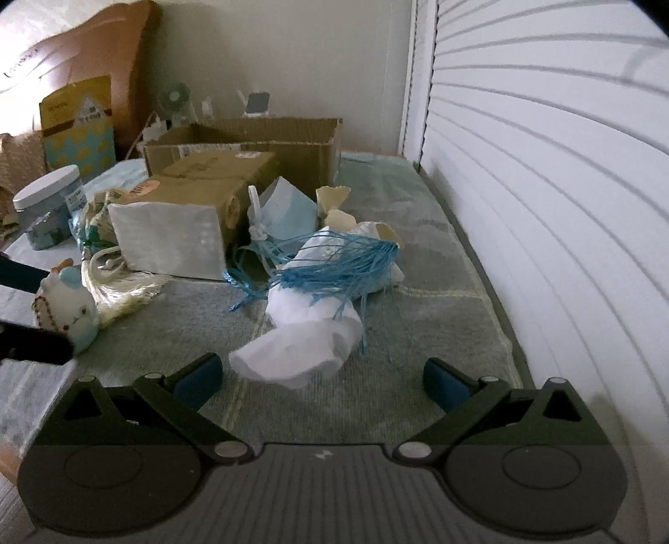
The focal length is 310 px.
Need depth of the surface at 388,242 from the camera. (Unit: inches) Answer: Looks like 7.0 inches.
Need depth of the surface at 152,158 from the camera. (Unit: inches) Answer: Looks like 11.8 inches.
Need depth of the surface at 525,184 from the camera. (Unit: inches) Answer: Looks like 6.9 inches.
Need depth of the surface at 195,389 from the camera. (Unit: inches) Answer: Looks like 4.1 inches.
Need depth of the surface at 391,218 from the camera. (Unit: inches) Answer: Looks like 10.8 inches.
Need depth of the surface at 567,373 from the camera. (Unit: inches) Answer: Looks like 4.8 inches.
